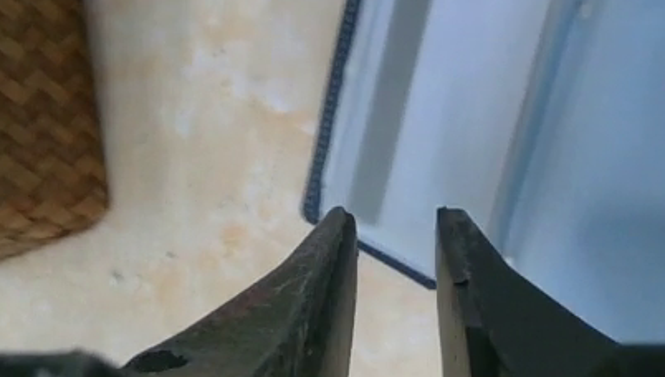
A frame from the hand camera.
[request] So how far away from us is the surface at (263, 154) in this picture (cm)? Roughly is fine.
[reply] 27 cm
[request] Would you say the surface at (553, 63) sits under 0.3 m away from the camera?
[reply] Yep
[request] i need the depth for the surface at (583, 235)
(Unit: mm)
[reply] 168 mm
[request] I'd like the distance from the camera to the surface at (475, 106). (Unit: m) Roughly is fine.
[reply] 0.19 m
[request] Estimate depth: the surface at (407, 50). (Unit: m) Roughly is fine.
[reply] 0.20 m
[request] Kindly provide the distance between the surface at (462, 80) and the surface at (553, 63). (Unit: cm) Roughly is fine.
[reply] 3 cm
